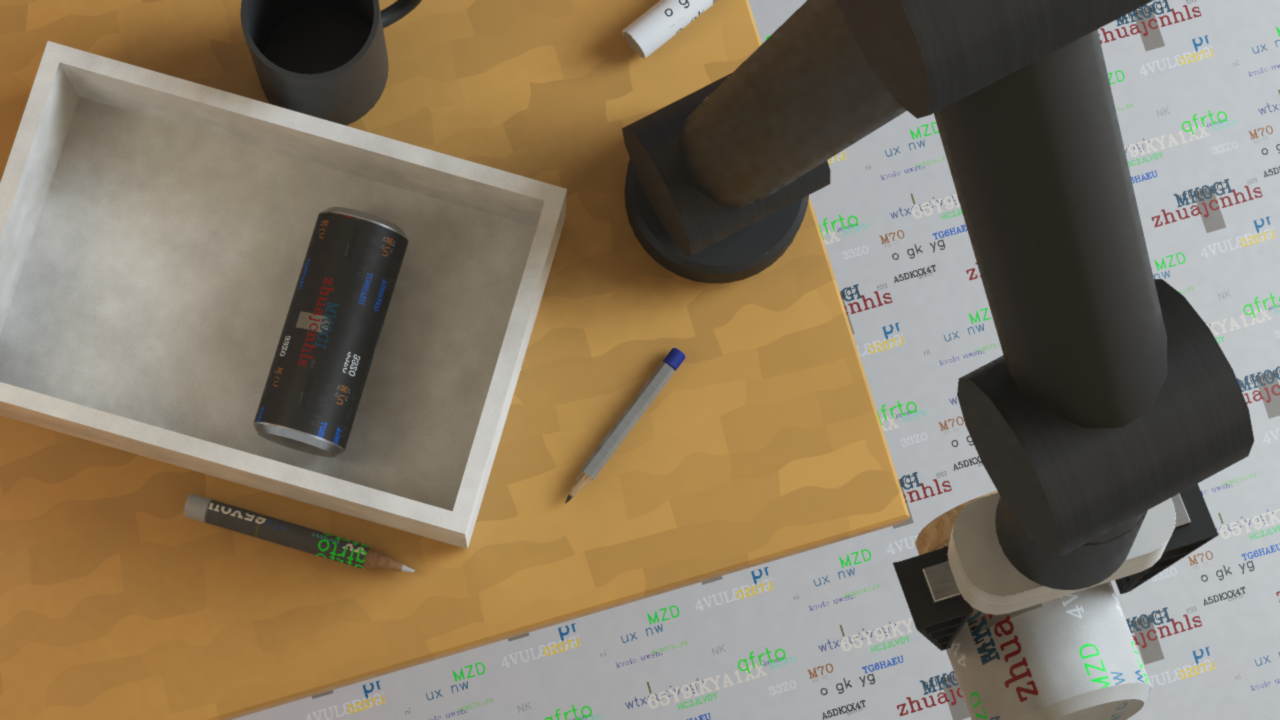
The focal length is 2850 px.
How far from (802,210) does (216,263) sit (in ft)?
1.108

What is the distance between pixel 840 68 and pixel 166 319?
2.126ft

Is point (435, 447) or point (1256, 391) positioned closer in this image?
point (435, 447)

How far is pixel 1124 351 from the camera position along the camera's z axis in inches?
41.78

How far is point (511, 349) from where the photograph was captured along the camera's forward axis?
1562 millimetres

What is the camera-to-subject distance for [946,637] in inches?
53.60

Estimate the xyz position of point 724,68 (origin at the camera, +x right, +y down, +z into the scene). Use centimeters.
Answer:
(5.0, -17.1, 167.2)

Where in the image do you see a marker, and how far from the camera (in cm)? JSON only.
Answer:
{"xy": [288, 534], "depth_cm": 160.1}

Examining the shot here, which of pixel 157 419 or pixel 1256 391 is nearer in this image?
pixel 157 419

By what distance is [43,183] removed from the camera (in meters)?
1.623

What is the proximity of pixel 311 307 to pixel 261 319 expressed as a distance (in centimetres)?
6.0

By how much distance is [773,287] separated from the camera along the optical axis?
5.416ft

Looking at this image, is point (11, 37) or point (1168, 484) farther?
point (11, 37)

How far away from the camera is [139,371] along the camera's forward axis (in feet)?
5.328

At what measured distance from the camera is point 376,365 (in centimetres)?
163.0

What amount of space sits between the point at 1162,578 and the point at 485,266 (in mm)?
1091

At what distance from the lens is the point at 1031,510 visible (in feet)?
3.675

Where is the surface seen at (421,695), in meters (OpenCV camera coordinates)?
(-0.192, 0.295, 2.503)
